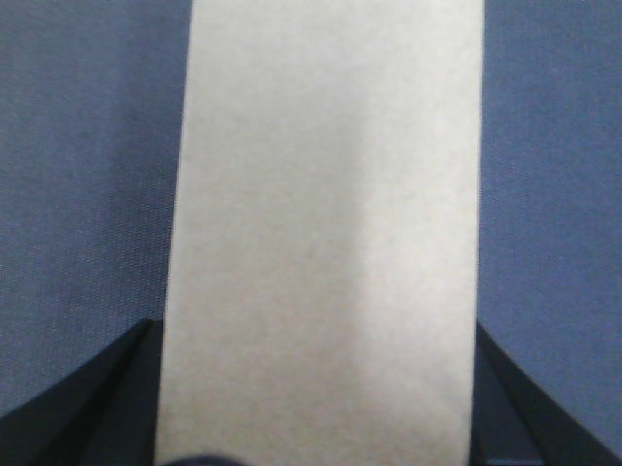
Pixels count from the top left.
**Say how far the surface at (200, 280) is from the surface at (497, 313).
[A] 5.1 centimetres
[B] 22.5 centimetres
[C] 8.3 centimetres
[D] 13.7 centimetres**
B

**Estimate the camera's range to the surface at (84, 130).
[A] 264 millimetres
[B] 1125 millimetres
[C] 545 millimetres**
A

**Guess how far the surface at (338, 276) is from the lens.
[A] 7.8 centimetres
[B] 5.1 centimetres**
A

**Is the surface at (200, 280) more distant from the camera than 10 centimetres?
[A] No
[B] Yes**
A

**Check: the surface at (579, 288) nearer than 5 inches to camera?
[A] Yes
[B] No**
B

